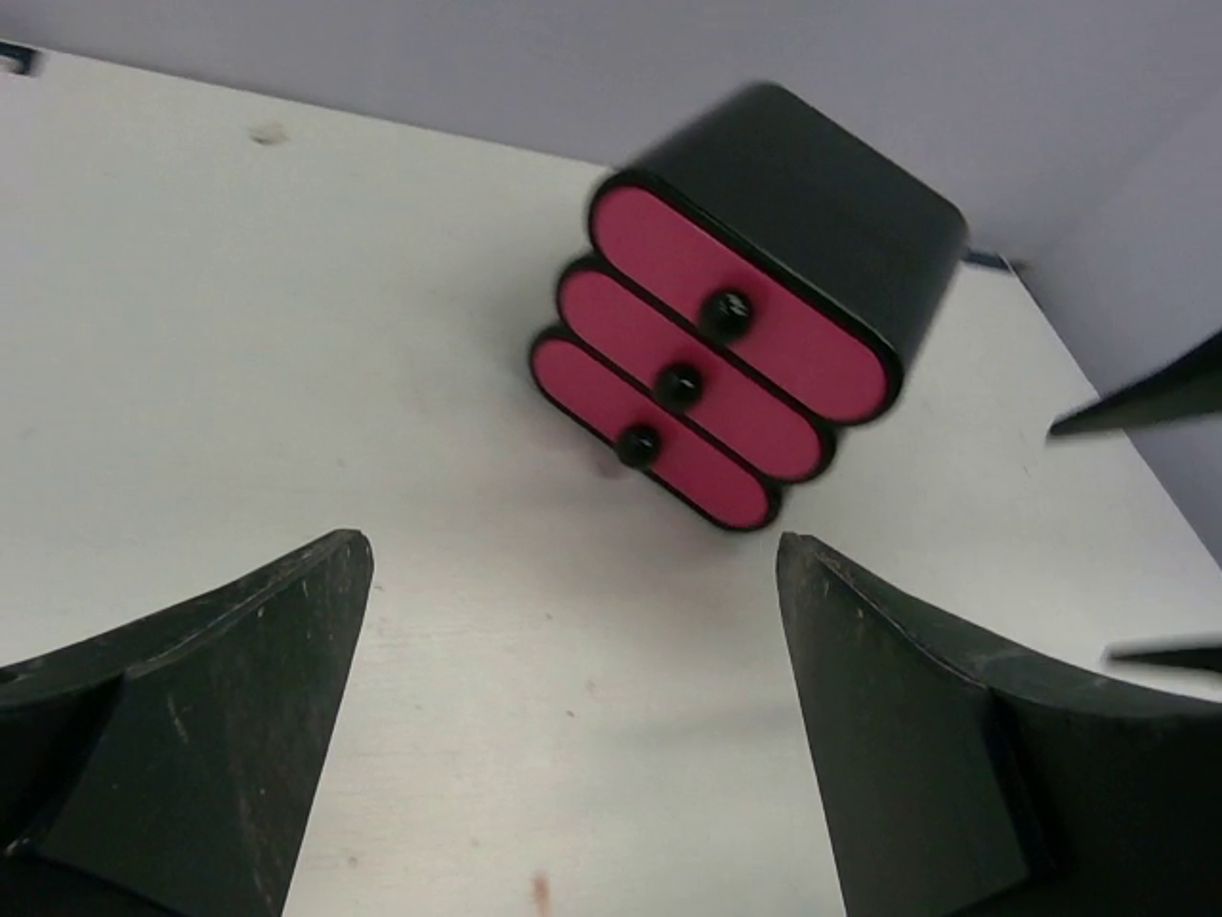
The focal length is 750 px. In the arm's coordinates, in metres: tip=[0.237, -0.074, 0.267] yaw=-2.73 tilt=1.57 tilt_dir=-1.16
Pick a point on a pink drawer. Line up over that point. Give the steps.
Pink drawer: at (592, 392)
Spot straight below the gripper: (385, 834)
Offset right in the image ~ 0.078 m
Offset up in the image ~ 0.255 m
Image right, in the arm's axes = (cos(yaw), sin(yaw)) = (cos(-2.73), sin(-2.73)) = (-0.916, -0.400)
Image up, in the arm's axes = (-sin(yaw), cos(yaw)) = (0.400, -0.916)
Move = offset right * image right + offset up * image up = 0.078 * (-0.916, -0.400) + 0.255 * (0.400, -0.916) = (0.031, -0.265) m
Target = tip + move = (0.237, -0.074) + (0.031, -0.265) = (0.268, -0.339) m
Distance to move = sqrt(0.031**2 + (-0.265)**2) = 0.267 m
Lined up before moving (within 0.02 m)? 0.267 >= 0.02, so no
